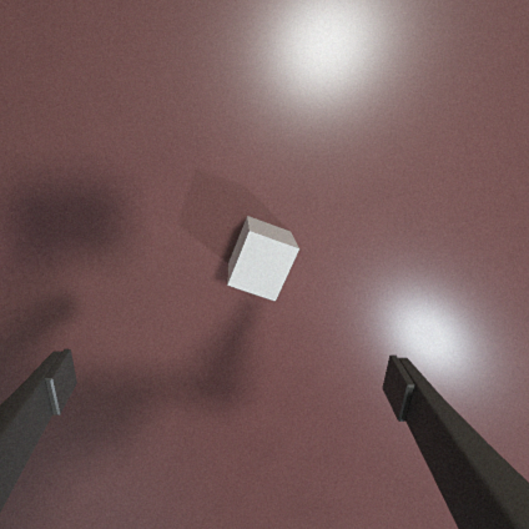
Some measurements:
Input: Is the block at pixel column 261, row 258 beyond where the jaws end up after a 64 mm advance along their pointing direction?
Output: Yes.
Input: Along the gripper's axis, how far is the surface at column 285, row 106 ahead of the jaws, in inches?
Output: Approximately 5.7 in.
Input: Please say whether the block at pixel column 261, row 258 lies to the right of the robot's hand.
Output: Yes.
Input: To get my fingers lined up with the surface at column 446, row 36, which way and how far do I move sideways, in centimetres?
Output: Right 11.8 cm.
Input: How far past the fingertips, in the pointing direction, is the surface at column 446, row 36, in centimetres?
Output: Approximately 14.7 cm.
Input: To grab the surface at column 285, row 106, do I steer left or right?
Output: Right.
